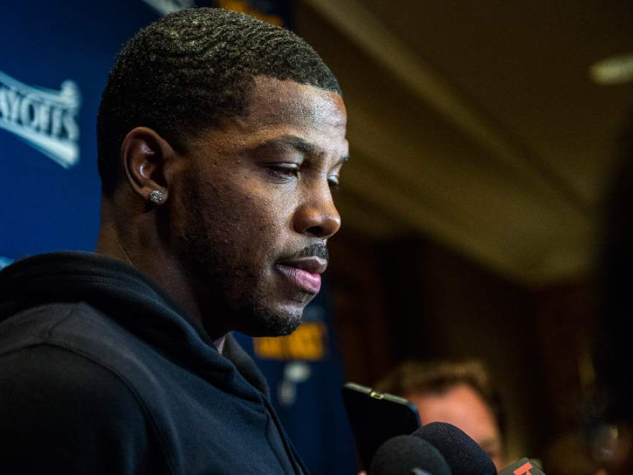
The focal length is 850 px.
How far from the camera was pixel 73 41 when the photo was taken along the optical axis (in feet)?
5.46

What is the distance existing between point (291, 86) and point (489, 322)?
17.9 feet

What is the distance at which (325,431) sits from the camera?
86.1 inches

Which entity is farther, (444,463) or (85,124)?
(85,124)

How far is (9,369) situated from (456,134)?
3837mm

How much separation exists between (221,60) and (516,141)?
3.69 meters

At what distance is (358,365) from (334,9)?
2.53m

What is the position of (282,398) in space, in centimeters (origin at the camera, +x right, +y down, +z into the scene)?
(-8, 39, 205)

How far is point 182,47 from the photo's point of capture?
3.35ft

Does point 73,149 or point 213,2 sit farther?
point 213,2

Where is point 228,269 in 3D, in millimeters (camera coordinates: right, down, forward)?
(-100, 36, 964)

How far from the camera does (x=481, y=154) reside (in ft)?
15.3

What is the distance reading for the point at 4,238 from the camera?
55.1 inches

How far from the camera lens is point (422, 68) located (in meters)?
3.63

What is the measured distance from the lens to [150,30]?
3.48ft

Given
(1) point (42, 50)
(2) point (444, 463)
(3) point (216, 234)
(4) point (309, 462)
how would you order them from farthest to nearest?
1. (4) point (309, 462)
2. (1) point (42, 50)
3. (3) point (216, 234)
4. (2) point (444, 463)

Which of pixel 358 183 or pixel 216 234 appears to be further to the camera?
pixel 358 183

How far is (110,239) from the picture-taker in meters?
1.00

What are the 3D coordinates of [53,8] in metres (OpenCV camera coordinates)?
(-0.51, -0.44, 1.64)

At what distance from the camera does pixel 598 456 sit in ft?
1.53

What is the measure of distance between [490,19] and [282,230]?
2.52 meters

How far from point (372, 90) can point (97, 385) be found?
322 cm

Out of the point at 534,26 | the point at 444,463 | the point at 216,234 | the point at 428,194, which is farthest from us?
the point at 428,194
